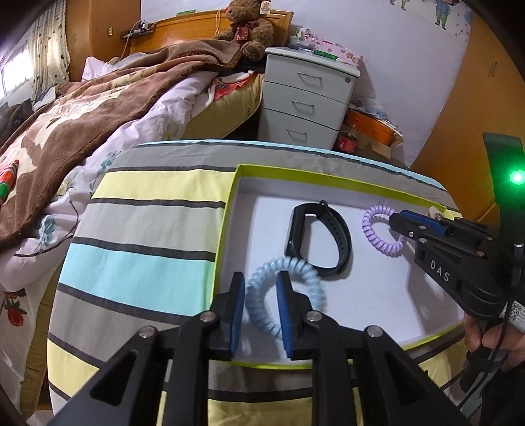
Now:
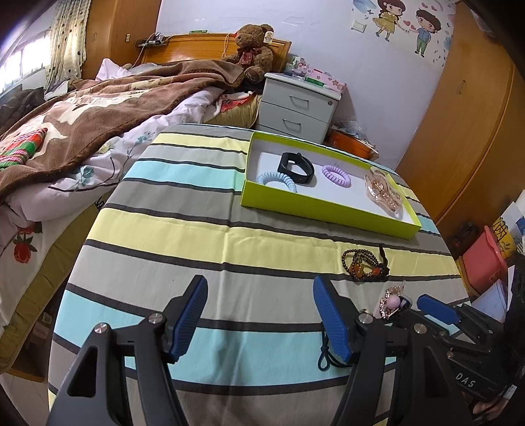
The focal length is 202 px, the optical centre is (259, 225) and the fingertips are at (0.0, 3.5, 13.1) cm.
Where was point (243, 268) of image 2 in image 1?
out of view
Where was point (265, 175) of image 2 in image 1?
[265, 268]
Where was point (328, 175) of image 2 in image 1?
[370, 236]
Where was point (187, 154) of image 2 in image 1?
[132, 222]
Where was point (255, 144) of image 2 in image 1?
[245, 184]
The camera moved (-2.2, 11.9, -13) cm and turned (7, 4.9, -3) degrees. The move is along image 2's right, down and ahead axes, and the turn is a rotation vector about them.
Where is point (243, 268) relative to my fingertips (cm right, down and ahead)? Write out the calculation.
Match in image 1: out of view, so can't triangulate
Estimated depth ~ 17.6 cm
Right of the camera = (x - centre x) * depth / focal length = (243 - 259) * 17.6 / 202 = -1.4 cm
Down from the camera = (y - centre y) * depth / focal length = (268 - 225) * 17.6 / 202 = 3.7 cm
Offset = (right, down, depth) - fingertips = (-1.4, 3.7, 17.6) - (0.0, 3.5, 13.1) = (-1.4, 0.2, 4.5) cm
If I closed now, would that point be between the fingertips? no
